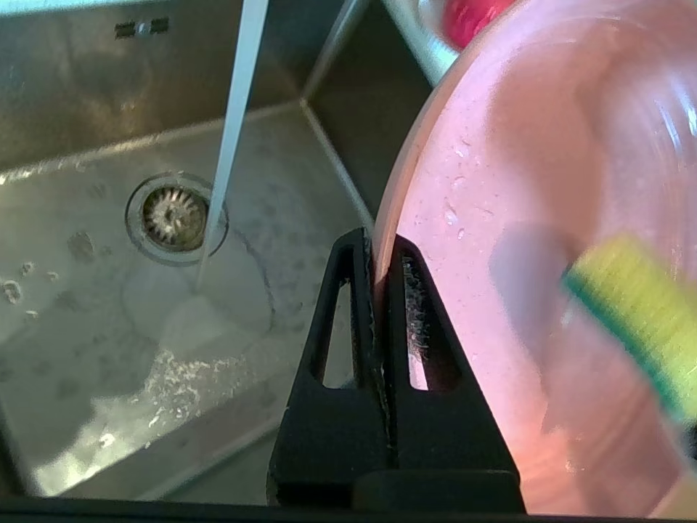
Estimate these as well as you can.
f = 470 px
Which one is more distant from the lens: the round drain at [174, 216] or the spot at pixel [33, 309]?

The farther one is the round drain at [174, 216].

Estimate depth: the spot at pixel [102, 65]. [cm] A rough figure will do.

Close to 42 cm.

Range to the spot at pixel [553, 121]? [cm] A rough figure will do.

I'd say 18 cm.

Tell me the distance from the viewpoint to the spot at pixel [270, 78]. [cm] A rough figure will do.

It's roughly 56 cm from the lens.

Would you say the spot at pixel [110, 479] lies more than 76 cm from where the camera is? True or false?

false

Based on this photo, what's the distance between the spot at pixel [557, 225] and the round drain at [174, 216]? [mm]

I'd say 432 mm.

